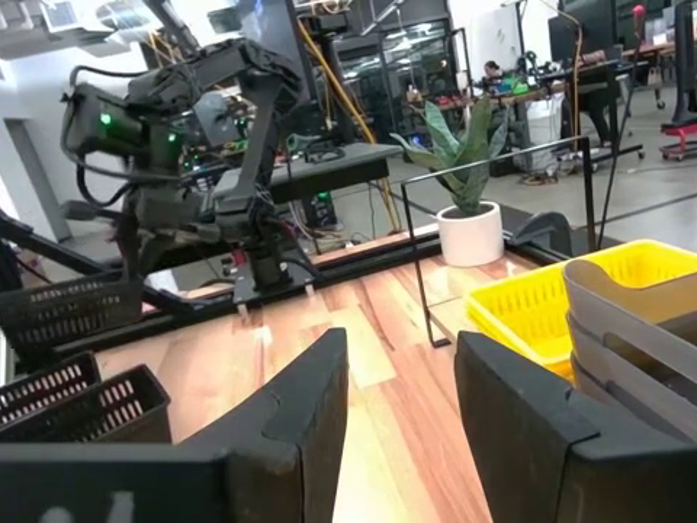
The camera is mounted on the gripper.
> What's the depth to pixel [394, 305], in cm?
Roughly 62.4 cm.
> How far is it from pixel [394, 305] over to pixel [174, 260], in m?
Roughly 0.613 m.
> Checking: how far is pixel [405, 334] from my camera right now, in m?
Roughly 0.541 m.
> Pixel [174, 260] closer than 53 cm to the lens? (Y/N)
N.
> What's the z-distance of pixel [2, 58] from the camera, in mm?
Roughly 4167 mm.
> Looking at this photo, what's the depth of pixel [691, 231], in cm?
Roughly 250.6 cm.
